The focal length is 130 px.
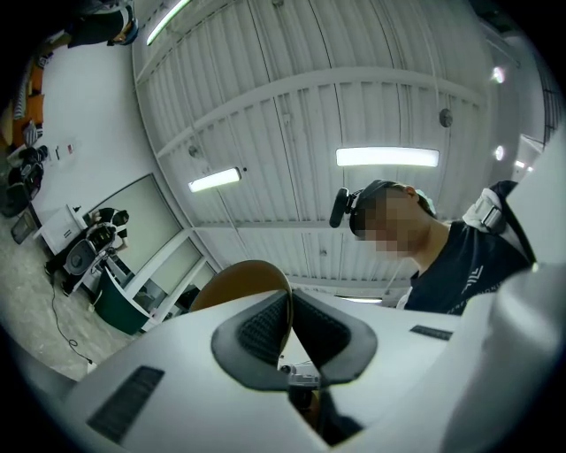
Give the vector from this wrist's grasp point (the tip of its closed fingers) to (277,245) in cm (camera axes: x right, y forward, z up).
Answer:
(-17.3, 276.0, -37.7)

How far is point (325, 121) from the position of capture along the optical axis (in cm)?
132.4

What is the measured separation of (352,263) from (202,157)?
335.3 centimetres

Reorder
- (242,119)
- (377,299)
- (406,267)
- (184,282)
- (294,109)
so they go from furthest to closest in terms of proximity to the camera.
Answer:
1. (184,282)
2. (377,299)
3. (406,267)
4. (242,119)
5. (294,109)

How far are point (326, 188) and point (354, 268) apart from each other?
1.917 meters

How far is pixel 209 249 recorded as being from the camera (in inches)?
140.45

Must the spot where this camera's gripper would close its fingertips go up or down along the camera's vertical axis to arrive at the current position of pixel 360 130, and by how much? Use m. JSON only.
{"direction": "up", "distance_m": 1.185}

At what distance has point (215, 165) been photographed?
208.3 centimetres

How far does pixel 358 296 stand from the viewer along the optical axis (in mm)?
3176

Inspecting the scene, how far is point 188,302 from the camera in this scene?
3.063 meters

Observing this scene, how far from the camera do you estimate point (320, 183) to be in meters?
1.820

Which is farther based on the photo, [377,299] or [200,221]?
[200,221]

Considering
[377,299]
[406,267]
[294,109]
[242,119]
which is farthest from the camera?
[377,299]

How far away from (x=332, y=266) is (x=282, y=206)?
1.745 meters

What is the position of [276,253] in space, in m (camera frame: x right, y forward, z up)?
(-0.196, 3.046, -0.644)

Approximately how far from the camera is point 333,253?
2.559m

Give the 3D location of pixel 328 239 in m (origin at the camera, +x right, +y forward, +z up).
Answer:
(0.799, 2.377, -0.251)

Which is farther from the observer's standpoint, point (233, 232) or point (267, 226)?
point (233, 232)

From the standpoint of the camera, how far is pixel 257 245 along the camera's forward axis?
3058mm

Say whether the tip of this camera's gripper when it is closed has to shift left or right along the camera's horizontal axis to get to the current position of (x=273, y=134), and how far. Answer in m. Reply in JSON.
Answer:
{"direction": "left", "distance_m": 0.155}

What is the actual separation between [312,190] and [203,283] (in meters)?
4.095

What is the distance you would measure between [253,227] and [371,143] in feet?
7.578

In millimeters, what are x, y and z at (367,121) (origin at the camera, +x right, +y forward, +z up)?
(960, 1176, 1213)

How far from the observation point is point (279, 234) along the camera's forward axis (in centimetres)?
265.1

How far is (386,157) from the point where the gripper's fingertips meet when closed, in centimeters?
162.0

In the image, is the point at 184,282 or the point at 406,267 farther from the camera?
the point at 184,282

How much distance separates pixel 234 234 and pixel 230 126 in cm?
225.2
